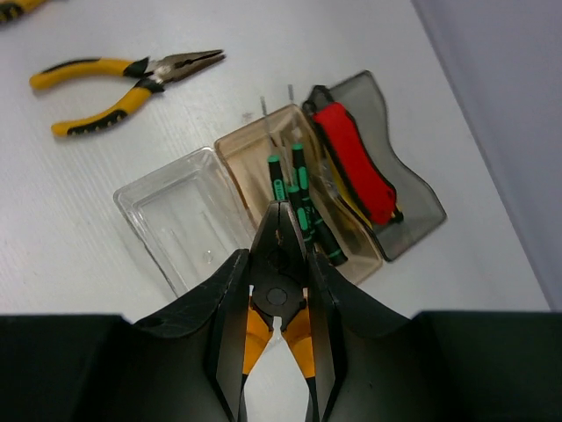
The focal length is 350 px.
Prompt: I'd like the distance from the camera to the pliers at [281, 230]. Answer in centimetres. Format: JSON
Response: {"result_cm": 13.1}

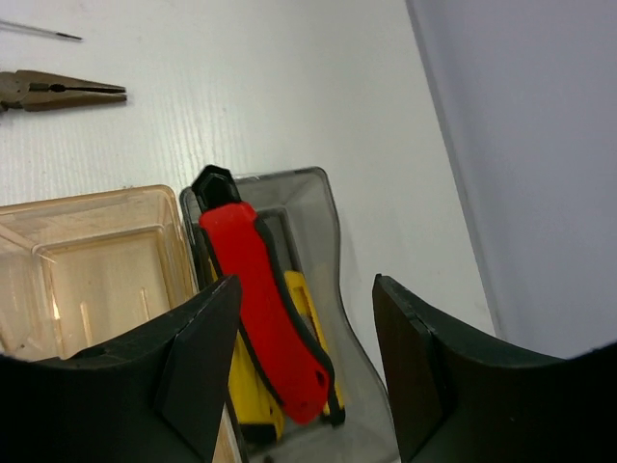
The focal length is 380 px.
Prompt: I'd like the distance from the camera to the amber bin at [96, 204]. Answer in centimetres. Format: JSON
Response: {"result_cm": 16.8}

